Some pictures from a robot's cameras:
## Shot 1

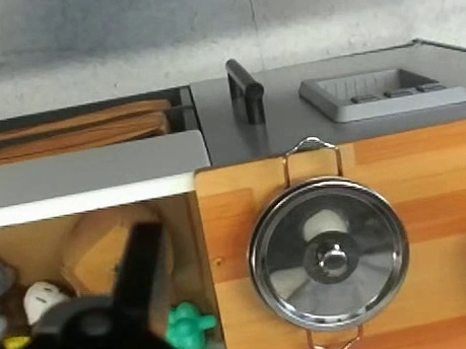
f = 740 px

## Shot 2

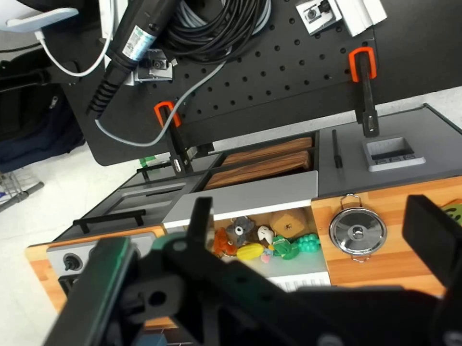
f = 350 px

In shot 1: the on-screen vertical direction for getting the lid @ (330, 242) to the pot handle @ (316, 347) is down
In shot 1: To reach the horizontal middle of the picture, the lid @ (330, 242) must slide left.
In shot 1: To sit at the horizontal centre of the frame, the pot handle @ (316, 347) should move left.
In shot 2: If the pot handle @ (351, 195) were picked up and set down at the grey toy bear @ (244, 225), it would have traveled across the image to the left.
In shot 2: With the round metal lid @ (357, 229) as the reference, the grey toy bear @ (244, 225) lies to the left in the picture.
